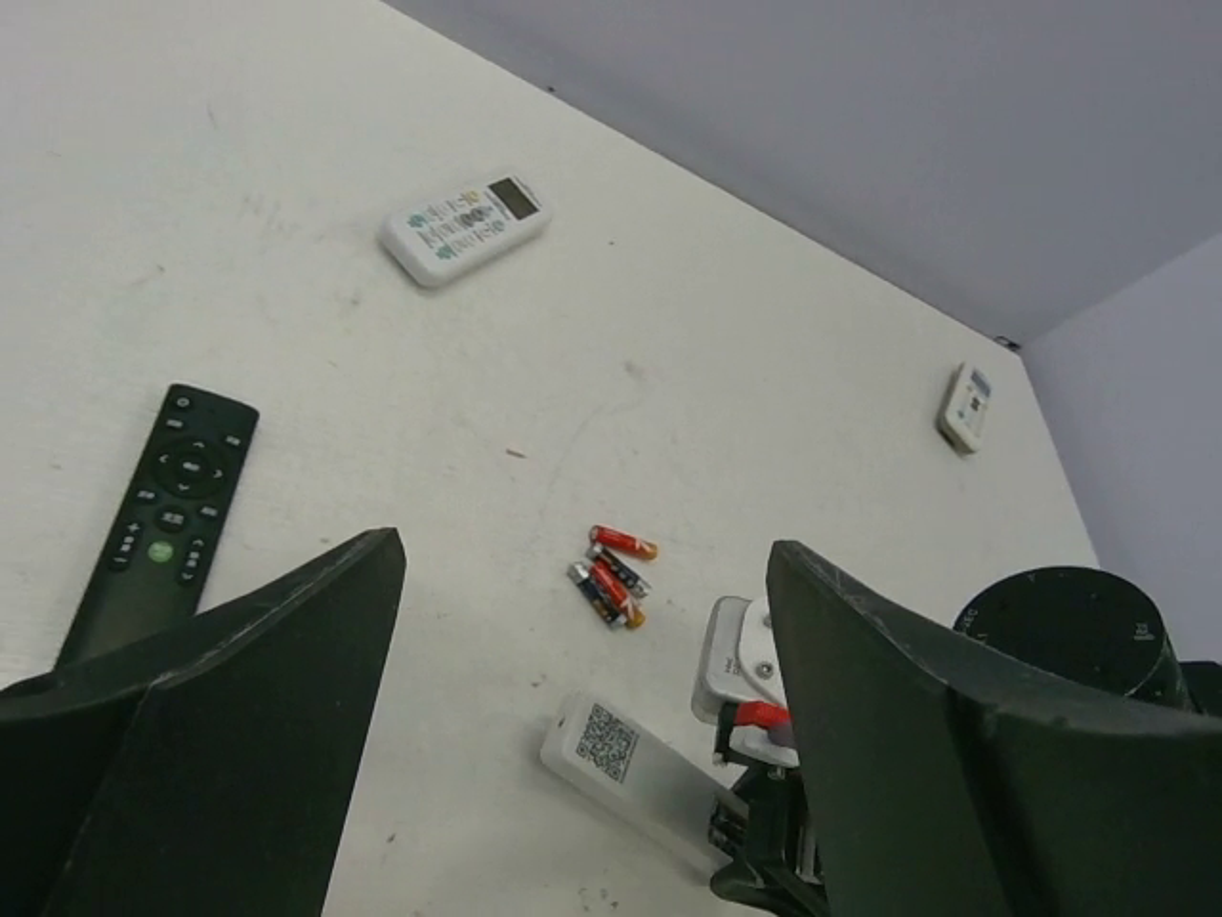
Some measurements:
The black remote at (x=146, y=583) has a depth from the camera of 29.0cm.
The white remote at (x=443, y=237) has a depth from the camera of 44.9cm.
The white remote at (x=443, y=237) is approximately 5.0cm in width.
